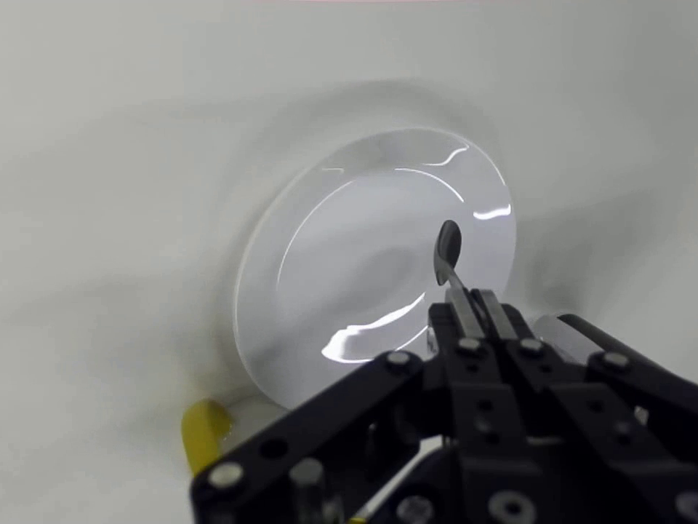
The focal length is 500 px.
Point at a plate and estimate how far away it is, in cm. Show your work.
Location: (344, 254)
Edge pixels: (234, 309), (511, 200)
Size in pixels = √((511 - 234)² + (309 - 200)²) = 298 px
Physical size ≈ 17.9 cm
Depth = focal length × physical size / size in pixels = 500 × 17.9 / 298 = 30.0 cm
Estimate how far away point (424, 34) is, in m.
0.258
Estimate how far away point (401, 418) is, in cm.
11.4
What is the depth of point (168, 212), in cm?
23.3
